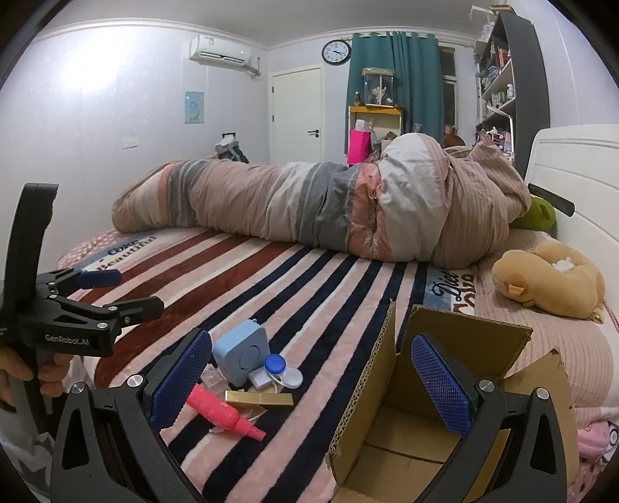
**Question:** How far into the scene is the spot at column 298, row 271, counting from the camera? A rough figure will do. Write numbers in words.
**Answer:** Six hundred four millimetres.

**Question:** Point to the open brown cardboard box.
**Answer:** column 457, row 348

